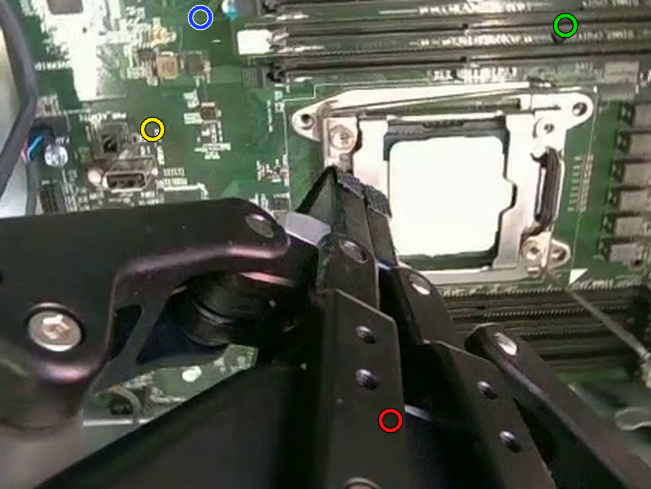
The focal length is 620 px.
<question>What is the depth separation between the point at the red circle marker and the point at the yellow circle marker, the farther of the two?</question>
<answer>13.1 cm</answer>
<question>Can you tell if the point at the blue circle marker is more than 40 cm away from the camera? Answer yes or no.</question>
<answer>No</answer>
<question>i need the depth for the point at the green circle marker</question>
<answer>20.1 cm</answer>
